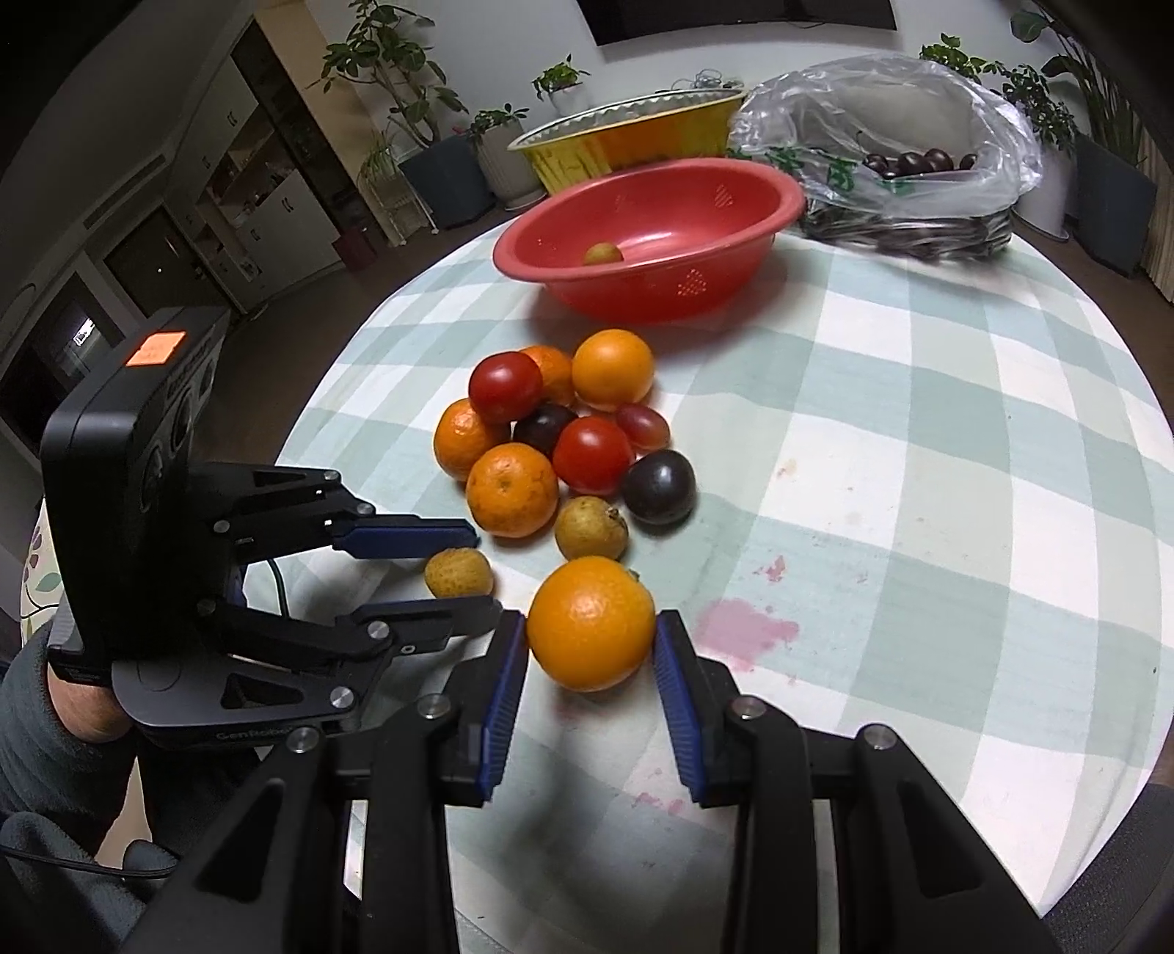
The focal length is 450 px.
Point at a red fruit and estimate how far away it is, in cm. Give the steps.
Position in the image: (507, 382)
Edge pixels: (469, 396), (542, 378)
Size in pixels = sqrt((542 - 469)^2 + (396 - 378)^2) = 75 px
Physical size ≈ 3.1 cm
Distance from the camera = focal length * physical size / size in pixels = 450 * 3.1 / 75 = 18.6 cm
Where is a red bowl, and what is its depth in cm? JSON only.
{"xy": [695, 227], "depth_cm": 28.5}
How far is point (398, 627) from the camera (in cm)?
13.8
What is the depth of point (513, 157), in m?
1.691
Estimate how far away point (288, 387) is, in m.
1.766
